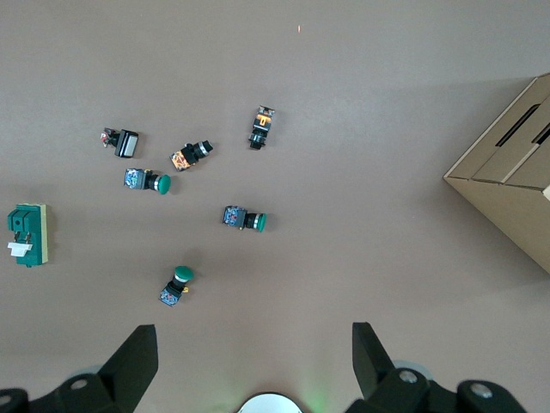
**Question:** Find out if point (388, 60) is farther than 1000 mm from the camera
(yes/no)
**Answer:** no

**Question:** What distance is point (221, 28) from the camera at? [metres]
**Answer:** 0.603

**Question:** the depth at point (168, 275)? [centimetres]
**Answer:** 68.2

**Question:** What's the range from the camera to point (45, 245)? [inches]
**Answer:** 26.1

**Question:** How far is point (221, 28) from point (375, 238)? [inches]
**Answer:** 19.4

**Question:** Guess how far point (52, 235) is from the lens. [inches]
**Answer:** 26.5

